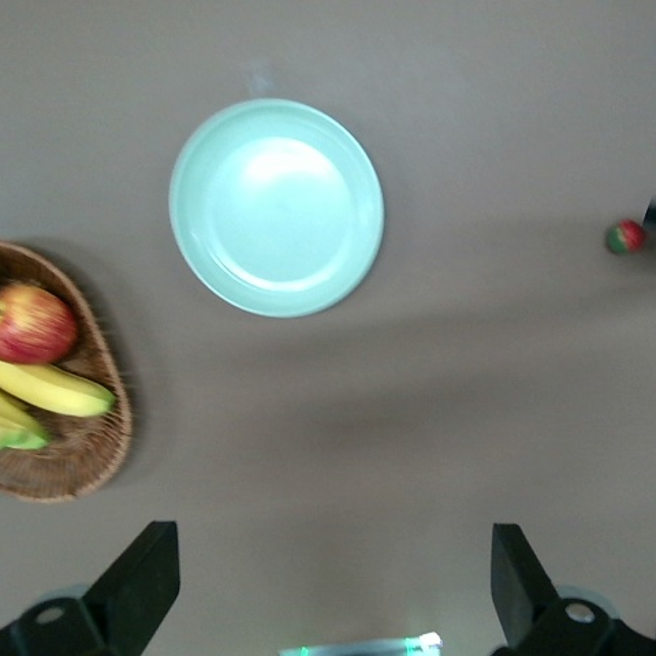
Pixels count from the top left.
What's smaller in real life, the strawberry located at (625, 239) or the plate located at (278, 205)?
The strawberry.

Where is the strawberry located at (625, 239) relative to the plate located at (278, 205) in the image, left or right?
Right.

